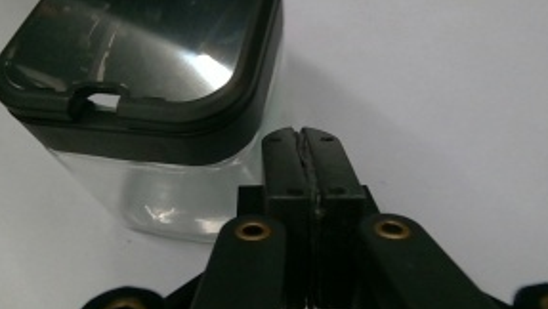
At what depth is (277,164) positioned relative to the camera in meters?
0.09

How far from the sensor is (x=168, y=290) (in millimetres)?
164

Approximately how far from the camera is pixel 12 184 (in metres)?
0.20

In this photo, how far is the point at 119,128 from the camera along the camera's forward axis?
10.4 cm

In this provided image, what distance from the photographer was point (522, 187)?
0.18m

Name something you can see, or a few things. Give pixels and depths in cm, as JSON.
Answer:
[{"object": "lid", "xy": [136, 48], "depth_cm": 11.3}]

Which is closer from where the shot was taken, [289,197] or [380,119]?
[289,197]

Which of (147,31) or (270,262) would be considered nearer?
(270,262)

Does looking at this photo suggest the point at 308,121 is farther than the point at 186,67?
Yes

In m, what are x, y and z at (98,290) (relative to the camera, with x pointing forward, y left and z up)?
(0.166, 0.070, -0.054)

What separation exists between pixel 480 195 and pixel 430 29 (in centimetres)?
10.2

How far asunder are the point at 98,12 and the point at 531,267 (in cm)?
17.7

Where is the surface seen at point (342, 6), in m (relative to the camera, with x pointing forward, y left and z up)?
(0.246, -0.041, 0.089)

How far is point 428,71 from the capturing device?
0.703 feet

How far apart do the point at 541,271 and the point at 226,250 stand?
5.70 inches

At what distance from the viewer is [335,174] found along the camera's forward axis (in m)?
0.09

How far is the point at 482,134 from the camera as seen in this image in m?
0.19

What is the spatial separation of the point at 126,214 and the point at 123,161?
2.34 inches
